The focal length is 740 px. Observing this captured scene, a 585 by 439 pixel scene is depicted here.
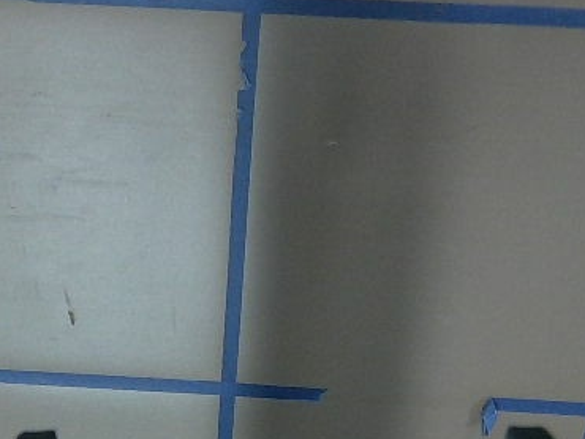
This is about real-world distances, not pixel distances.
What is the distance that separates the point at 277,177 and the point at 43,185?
138 mm

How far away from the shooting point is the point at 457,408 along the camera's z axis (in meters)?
0.48

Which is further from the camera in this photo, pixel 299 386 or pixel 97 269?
pixel 299 386

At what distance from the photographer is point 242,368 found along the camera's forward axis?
468 mm

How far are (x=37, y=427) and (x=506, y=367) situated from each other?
308 millimetres

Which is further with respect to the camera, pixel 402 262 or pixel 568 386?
pixel 568 386

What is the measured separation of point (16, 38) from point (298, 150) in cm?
16.9

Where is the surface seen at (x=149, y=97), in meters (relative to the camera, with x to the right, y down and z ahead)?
(-0.081, -0.069, 0.418)

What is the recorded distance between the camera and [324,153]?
1.422 feet

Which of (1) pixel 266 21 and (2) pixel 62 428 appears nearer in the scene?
(1) pixel 266 21

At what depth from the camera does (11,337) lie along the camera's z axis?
45.3cm

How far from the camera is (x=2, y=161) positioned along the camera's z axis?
0.42 meters

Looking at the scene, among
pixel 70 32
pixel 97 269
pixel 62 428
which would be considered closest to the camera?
pixel 70 32

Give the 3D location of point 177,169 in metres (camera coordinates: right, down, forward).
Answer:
(-0.067, -0.029, 0.430)

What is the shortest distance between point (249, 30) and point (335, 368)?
0.21 meters

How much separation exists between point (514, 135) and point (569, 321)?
12.5 centimetres

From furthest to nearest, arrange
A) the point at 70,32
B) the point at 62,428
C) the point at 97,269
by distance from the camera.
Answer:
1. the point at 62,428
2. the point at 97,269
3. the point at 70,32

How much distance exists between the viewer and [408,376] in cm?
47.7

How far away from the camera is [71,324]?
0.45 metres

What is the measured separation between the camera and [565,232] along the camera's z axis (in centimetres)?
45.6

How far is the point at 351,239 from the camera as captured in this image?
449mm

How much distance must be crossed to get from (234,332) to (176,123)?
0.442 ft

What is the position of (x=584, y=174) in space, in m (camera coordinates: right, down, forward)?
(0.168, -0.026, 0.447)
